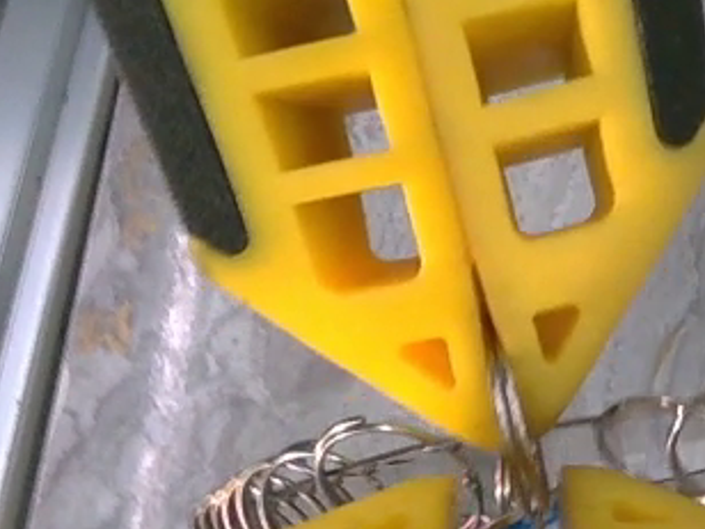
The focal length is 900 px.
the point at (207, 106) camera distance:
83 mm
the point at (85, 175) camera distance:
307 mm
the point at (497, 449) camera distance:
94 mm
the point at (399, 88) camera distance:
81 mm
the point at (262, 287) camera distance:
89 mm
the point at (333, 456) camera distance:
259 mm
